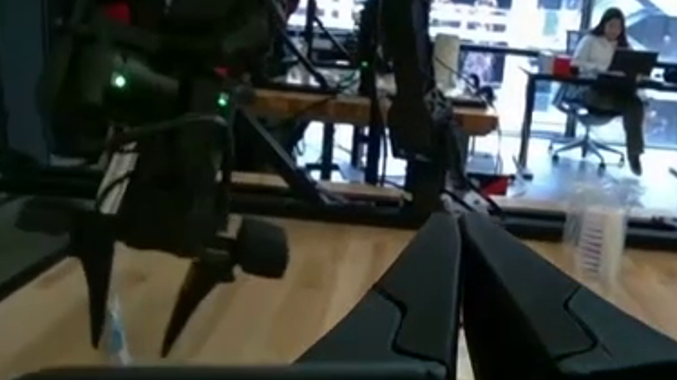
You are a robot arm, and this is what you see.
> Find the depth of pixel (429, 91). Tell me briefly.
0.681 m, roughly.
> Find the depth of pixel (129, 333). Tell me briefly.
0.506 m, roughly.
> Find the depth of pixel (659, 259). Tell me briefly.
0.687 m, roughly.
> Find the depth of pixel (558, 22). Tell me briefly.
4.120 m, roughly.
